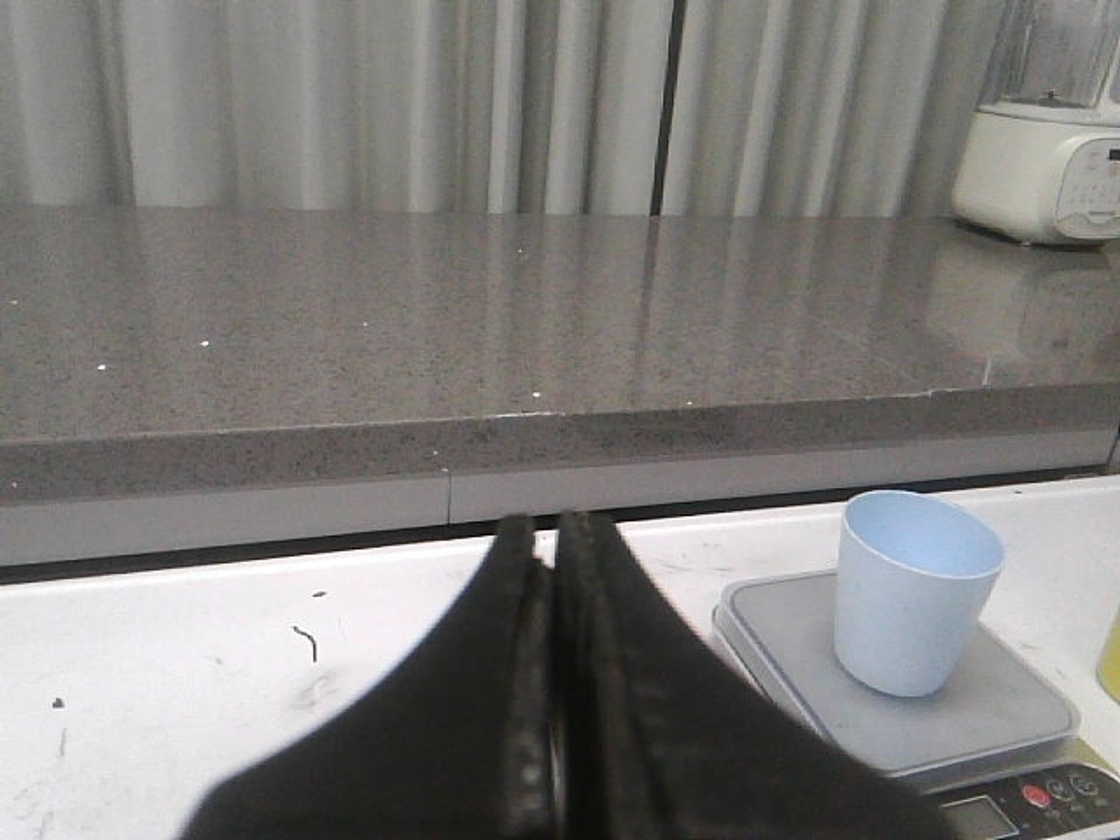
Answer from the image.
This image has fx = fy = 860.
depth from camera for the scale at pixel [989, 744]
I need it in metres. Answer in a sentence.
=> The scale at pixel [989, 744] sits 0.413 metres from the camera.
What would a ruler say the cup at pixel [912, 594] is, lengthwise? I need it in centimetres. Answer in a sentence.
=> The actual length of the cup at pixel [912, 594] is close to 10.2 centimetres.
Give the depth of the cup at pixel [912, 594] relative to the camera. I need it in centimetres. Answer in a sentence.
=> Measured from the camera, the cup at pixel [912, 594] is 39.9 centimetres away.
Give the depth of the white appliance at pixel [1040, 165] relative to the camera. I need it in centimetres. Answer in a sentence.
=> The distance from the camera to the white appliance at pixel [1040, 165] is 115.0 centimetres.
